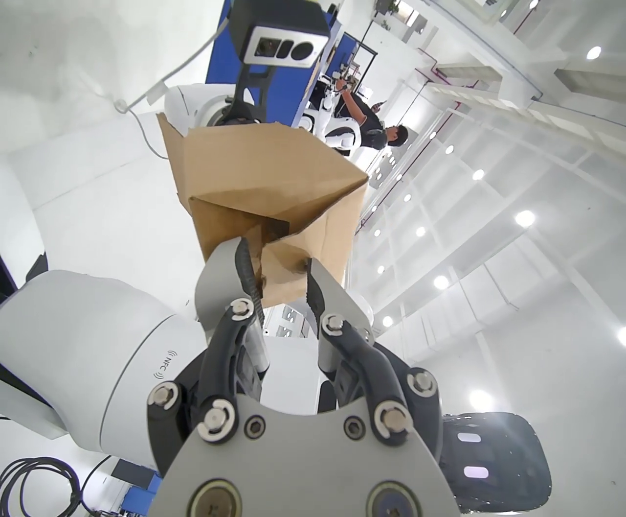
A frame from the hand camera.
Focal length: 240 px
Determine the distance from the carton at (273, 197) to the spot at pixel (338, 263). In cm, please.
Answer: around 6.6 cm
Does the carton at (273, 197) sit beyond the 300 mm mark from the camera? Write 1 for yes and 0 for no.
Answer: 0
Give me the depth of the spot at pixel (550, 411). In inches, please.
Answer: around 116.5 in
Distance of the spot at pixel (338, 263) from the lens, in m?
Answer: around 0.155 m
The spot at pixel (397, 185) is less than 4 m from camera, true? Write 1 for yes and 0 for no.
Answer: 0
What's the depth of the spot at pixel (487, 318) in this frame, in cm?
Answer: around 429.5 cm
